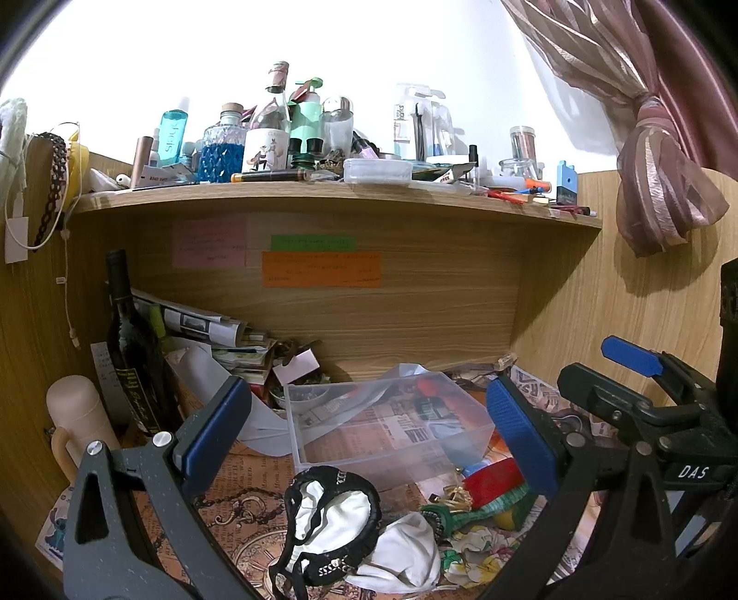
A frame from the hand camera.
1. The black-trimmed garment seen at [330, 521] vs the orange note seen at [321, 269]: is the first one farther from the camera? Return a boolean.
False
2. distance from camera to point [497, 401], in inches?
3.8 in.
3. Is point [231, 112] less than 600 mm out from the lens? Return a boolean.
True
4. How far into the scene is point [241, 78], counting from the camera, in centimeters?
37.9 cm.
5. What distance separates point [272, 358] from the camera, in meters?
0.445 m.
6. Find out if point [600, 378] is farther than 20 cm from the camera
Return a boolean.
False
